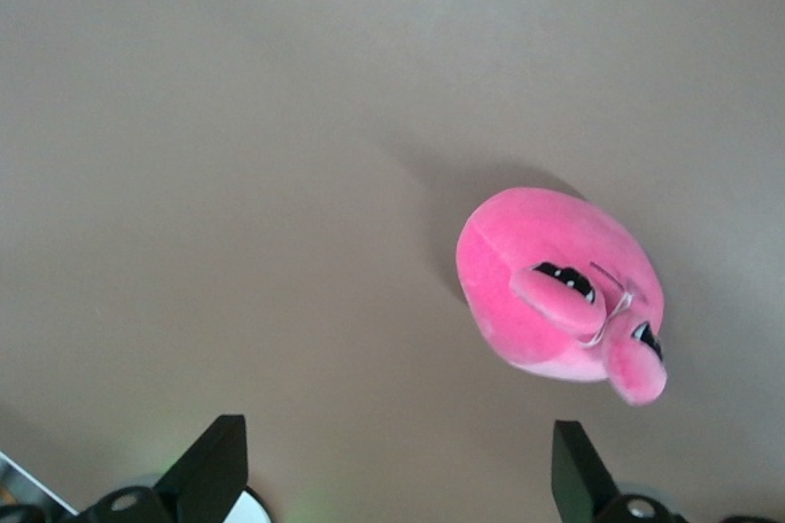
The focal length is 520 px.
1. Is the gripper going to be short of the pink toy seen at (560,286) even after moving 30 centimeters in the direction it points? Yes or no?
no
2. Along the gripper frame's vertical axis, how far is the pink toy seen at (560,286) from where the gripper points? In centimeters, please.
up by 2.8 centimeters
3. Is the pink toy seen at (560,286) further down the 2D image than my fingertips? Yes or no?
no
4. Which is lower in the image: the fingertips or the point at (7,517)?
the point at (7,517)
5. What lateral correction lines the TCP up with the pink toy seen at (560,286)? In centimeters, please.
right by 9.1 centimeters
